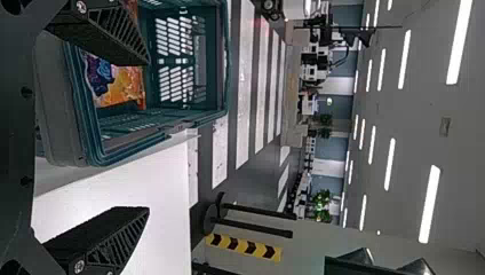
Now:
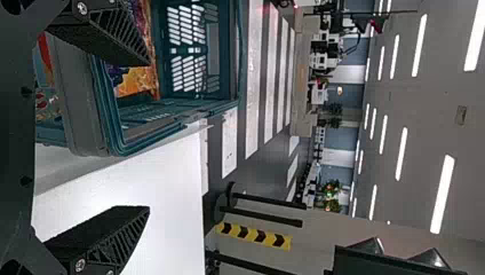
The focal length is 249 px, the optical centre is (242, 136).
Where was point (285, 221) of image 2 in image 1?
[276, 232]
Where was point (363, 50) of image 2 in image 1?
[351, 63]
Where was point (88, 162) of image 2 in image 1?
[68, 172]
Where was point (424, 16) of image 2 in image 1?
[409, 31]
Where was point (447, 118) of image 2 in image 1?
[432, 129]
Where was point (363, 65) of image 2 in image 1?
[351, 77]
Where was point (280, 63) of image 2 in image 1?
[271, 74]
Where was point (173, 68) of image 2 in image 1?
[160, 78]
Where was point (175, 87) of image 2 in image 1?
[162, 97]
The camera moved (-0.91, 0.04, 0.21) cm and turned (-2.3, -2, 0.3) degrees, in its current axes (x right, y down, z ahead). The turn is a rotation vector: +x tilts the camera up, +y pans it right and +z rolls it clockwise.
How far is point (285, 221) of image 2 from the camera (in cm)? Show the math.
Match in image 1: (276, 232)
Lens distortion: small
With the camera's turn undone = (276, 232) rotated by (2.3, 2, -0.3) degrees = (285, 221)
Disparity in x = 285 − 285 = 0 px, too small to triangulate
Depth by eye ≈ 237.3 cm
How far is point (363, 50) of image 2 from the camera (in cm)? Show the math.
Match in image 1: (351, 63)
Lens distortion: small
With the camera's turn undone = (351, 63) rotated by (2.3, 2, -0.3) degrees = (363, 50)
Disparity in x = 363 − 363 = 0 px, too small to triangulate
Depth by eye ≈ 1342.4 cm
